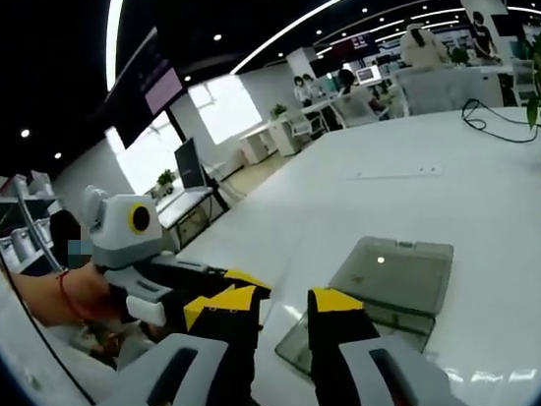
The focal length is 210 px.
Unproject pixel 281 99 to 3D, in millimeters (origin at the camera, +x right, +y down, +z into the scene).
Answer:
(311, -3145, 5803)

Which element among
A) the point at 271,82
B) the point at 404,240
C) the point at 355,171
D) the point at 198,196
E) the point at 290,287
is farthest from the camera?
the point at 271,82

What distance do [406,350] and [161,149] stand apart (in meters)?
5.058

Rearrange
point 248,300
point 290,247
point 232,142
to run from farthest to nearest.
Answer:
point 232,142 → point 290,247 → point 248,300

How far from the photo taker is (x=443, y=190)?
0.335 m

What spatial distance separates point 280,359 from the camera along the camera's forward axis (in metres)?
0.238

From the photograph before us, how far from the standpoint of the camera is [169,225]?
75.6 cm

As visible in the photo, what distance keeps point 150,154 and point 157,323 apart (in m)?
4.939

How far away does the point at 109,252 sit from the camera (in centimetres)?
13.4

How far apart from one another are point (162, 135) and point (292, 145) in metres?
3.002

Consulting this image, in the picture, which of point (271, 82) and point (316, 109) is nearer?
point (316, 109)

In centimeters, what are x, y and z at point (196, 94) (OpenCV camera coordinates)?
(-194.4, -274.1, 459.0)

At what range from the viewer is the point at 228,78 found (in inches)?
195.62

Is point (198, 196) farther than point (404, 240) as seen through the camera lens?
Yes

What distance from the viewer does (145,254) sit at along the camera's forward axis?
0.568 ft

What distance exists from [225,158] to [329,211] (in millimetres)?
4881

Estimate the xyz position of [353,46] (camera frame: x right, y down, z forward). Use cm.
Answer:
(100.9, -196.1, 191.3)

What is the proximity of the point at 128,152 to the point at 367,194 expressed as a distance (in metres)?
4.951

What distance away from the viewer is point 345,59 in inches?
81.93

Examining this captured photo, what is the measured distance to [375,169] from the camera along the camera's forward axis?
1.843ft

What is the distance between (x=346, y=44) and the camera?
6.375 ft

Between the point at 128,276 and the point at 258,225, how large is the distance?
0.500 metres

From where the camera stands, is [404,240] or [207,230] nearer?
[404,240]
